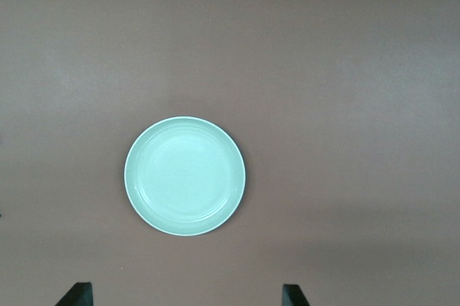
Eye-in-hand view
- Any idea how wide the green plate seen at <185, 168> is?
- Best guess: 197 millimetres.
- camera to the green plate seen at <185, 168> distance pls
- Around 544 millimetres.
